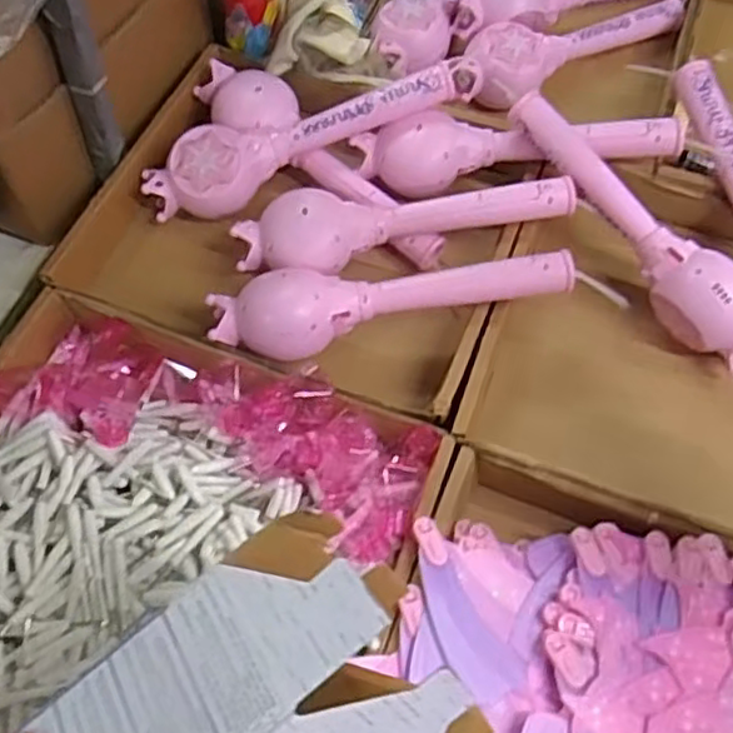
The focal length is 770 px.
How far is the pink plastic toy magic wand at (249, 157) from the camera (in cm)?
75.4
